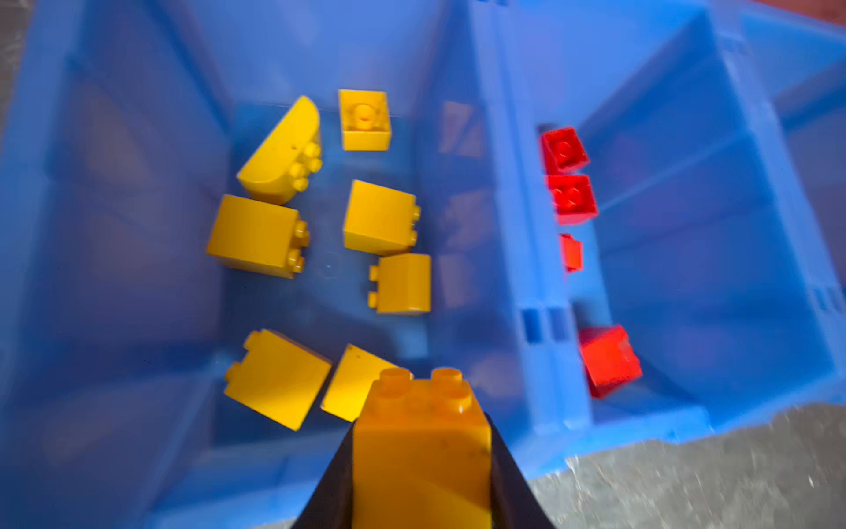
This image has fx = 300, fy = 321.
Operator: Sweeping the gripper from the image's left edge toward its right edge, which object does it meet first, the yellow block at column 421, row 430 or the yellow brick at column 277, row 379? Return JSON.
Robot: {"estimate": "the yellow brick"}
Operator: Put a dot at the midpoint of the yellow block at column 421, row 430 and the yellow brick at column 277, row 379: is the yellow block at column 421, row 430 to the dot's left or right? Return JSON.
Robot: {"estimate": "right"}
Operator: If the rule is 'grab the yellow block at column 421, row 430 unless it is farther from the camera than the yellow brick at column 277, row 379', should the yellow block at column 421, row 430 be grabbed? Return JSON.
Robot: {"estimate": "yes"}
